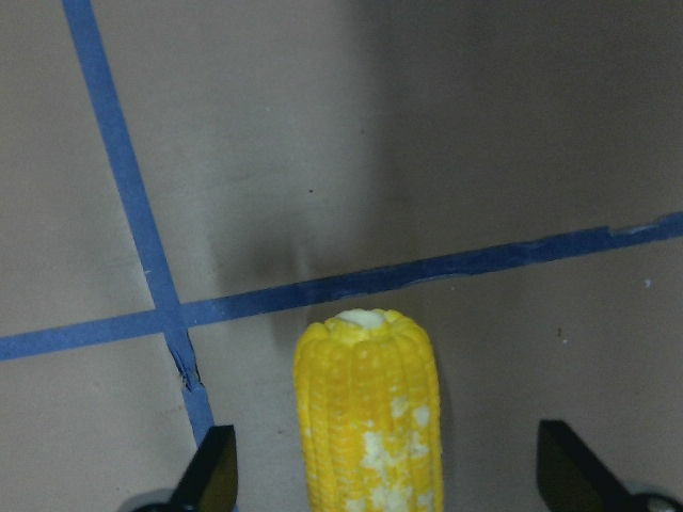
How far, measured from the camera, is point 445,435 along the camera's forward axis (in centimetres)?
19.7

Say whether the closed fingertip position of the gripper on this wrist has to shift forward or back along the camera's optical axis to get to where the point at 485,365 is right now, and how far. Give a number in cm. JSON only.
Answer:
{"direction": "forward", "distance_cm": 2.9}

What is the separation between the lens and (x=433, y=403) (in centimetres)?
14.9

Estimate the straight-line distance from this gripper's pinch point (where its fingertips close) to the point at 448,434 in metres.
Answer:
0.048

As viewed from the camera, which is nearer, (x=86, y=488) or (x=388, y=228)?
(x=388, y=228)

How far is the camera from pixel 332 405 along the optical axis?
5.54 inches

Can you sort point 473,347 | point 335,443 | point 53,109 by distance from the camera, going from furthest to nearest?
point 473,347, point 53,109, point 335,443

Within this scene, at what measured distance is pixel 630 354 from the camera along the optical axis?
0.191 metres

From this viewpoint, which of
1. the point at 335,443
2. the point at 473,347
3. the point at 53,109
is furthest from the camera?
the point at 473,347

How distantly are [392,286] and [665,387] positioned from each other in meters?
0.117

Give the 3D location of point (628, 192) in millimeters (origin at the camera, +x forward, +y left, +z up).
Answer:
(175, -100, 22)

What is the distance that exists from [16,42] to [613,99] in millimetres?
198

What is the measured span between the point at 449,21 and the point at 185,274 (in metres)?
0.125

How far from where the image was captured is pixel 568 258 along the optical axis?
181mm

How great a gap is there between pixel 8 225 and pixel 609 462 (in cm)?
24.8

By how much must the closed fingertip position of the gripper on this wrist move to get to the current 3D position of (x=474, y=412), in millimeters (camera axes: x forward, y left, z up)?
(34, -39, -4)

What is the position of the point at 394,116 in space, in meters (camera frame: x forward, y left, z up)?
(0.167, -0.016, 0.047)

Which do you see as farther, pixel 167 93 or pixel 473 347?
pixel 473 347

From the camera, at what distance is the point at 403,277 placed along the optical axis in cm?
18.1

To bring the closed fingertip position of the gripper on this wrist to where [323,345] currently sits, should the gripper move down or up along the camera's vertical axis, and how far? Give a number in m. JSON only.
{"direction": "up", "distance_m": 0.033}

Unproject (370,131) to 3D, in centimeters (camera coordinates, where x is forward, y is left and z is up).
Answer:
(16.8, -0.8, 4.2)

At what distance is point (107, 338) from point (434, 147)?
13.8 cm

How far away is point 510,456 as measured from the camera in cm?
20.0

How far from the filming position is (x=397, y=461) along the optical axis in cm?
14.4

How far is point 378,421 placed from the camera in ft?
0.461

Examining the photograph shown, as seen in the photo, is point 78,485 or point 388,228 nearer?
point 388,228

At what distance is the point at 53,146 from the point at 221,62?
64 millimetres
